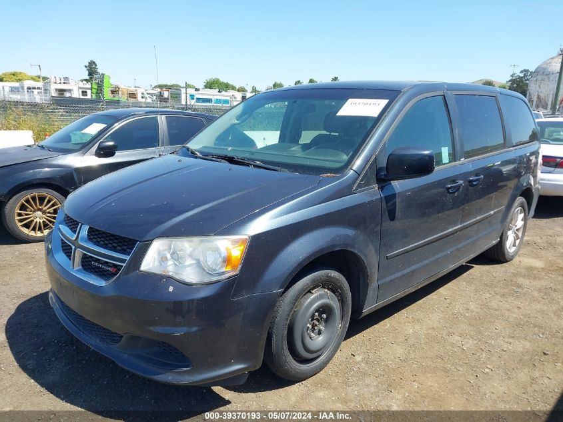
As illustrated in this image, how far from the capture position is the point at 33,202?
5.47 meters

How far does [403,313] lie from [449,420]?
134 centimetres

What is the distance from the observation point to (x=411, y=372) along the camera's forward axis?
9.68ft

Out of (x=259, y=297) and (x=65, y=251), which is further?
(x=65, y=251)

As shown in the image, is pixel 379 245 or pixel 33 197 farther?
pixel 33 197

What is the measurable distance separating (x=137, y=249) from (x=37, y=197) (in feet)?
13.1

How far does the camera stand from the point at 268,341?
8.09ft

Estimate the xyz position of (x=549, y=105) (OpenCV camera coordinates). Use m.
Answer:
(30.85, -12.11, 50.09)

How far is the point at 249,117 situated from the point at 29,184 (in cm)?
326

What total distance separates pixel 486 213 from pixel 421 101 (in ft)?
4.72

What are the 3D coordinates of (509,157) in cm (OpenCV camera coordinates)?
(231, -54, 442)

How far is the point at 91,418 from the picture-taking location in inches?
95.5

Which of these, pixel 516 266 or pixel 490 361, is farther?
pixel 516 266

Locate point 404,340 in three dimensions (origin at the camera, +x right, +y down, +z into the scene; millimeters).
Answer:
(948, 997, 3358)

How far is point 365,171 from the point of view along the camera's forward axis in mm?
2872

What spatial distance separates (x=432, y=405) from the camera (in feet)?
8.61

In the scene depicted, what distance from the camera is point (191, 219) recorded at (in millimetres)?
2338

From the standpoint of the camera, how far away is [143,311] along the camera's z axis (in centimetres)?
219

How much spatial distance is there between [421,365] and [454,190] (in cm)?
142

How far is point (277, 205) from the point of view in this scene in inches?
96.1

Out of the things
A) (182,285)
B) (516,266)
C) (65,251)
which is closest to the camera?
(182,285)

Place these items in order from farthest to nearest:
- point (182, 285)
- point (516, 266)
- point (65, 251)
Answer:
point (516, 266) → point (65, 251) → point (182, 285)

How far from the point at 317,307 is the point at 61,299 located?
1.58 m
